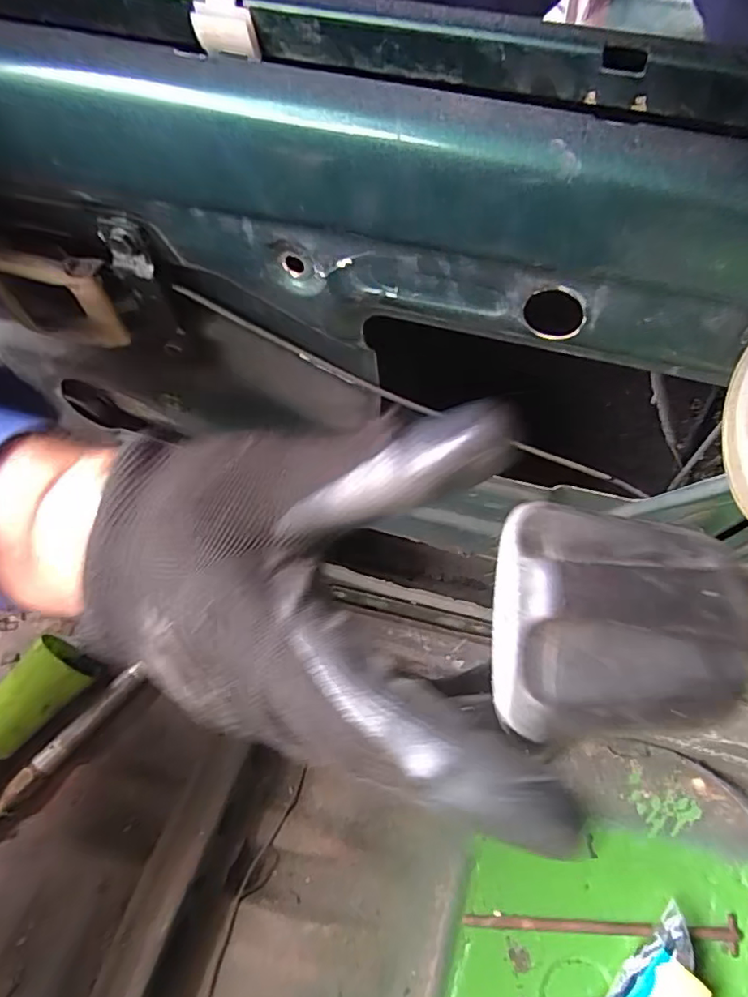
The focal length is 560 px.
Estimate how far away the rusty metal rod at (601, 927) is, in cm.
62.2
